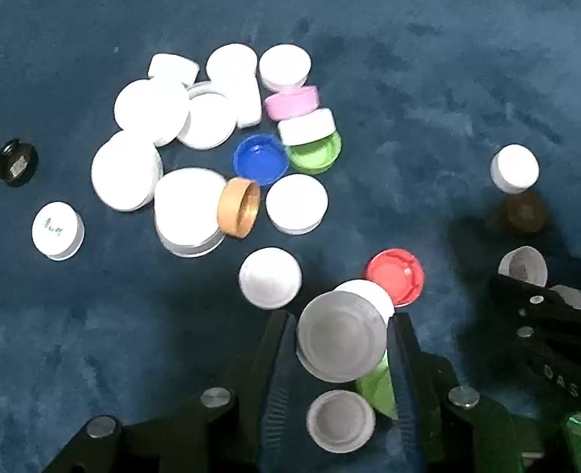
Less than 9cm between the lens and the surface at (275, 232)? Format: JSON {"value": false}
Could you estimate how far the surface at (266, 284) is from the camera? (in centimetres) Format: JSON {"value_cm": 18.5}
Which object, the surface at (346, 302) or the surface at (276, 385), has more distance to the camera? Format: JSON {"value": "surface at (346, 302)"}
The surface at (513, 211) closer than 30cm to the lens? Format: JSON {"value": true}
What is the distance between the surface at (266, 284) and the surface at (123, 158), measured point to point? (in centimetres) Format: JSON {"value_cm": 9.8}
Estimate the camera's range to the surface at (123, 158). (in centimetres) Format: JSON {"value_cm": 18.8}
